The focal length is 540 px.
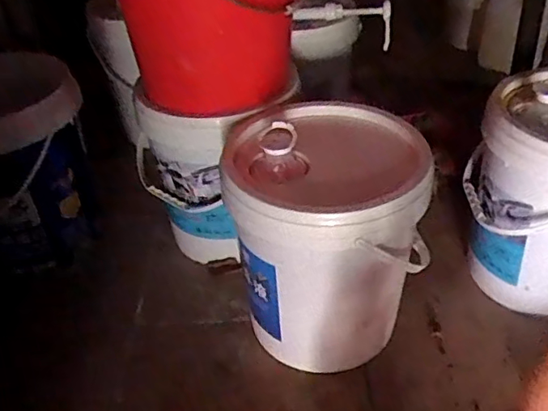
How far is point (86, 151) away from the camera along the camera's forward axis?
0.99m

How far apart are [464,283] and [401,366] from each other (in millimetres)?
250

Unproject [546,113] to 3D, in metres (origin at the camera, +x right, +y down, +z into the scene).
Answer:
(0.425, -0.143, 0.843)

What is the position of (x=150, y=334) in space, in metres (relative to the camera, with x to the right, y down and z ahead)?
(-0.216, 0.225, 0.942)

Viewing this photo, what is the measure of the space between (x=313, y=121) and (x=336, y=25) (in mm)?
388

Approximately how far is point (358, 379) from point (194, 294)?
0.33 m

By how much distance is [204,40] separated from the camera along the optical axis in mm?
917

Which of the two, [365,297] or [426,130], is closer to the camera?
[365,297]

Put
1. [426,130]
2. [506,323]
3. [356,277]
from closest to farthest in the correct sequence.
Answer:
1. [356,277]
2. [506,323]
3. [426,130]

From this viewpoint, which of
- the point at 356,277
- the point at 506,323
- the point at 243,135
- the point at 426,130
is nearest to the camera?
the point at 356,277

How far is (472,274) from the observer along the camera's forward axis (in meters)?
1.04

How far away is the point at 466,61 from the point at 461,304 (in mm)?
1035

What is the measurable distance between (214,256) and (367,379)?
0.37 m

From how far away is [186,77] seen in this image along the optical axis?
1006 mm

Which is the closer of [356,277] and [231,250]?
[356,277]

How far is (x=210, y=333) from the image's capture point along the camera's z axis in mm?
956

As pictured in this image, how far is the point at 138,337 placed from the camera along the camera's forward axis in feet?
3.06

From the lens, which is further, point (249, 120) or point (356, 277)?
point (249, 120)

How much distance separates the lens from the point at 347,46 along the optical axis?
120.8 centimetres

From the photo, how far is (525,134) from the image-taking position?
78.0 centimetres

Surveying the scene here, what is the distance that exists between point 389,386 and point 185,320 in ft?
1.20

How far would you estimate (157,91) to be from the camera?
3.357 feet

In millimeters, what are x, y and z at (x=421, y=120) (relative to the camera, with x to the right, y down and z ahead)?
(341, -196, 1254)
